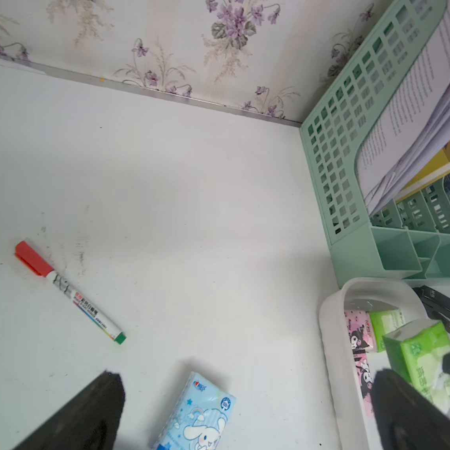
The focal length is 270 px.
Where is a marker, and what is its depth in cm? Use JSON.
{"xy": [26, 253], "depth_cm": 27.3}
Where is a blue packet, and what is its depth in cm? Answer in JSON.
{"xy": [189, 439], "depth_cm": 25.2}
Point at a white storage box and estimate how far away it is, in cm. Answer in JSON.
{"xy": [368, 294], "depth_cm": 40.2}
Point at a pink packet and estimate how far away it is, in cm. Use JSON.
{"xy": [357, 319], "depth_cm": 37.9}
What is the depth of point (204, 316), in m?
0.33
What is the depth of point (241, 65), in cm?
46.8
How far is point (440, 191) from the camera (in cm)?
52.6
